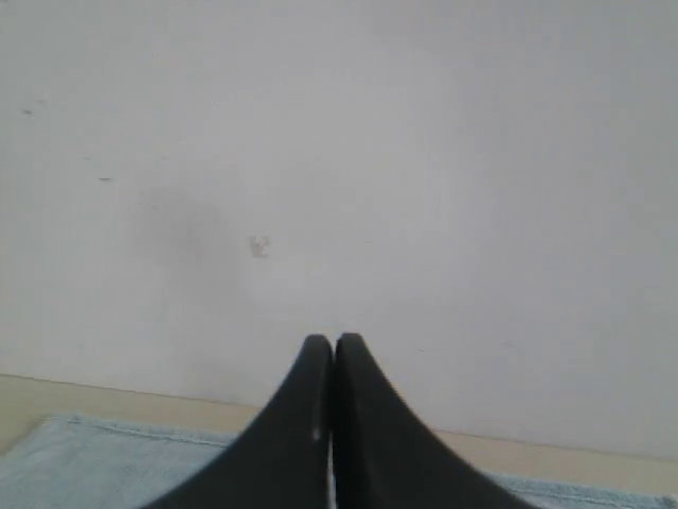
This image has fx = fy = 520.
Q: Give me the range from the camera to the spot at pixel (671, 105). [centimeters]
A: approximately 50.8 centimeters
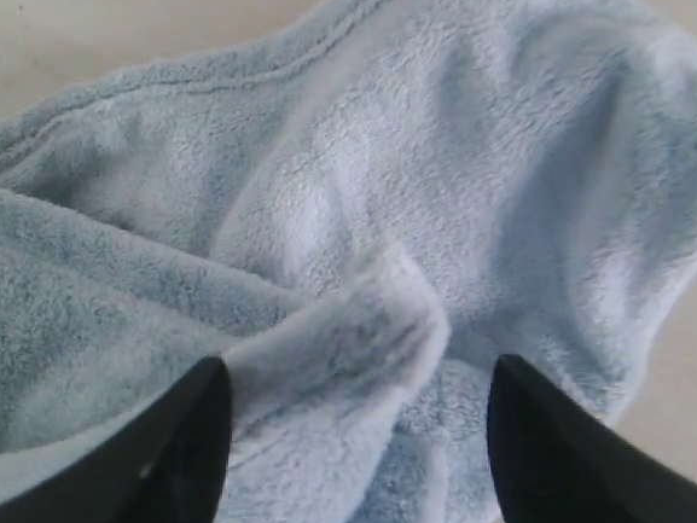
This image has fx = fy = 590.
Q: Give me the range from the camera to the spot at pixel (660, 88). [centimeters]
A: approximately 18.5 centimeters
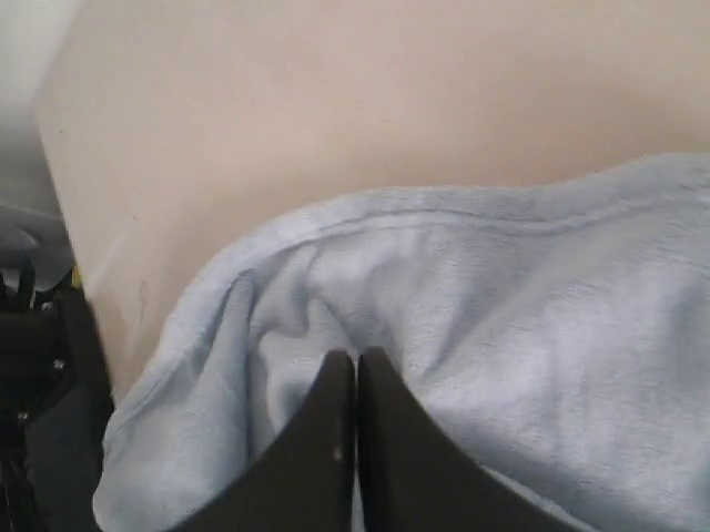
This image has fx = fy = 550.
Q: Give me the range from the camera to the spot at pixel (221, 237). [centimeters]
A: approximately 40.9 centimeters
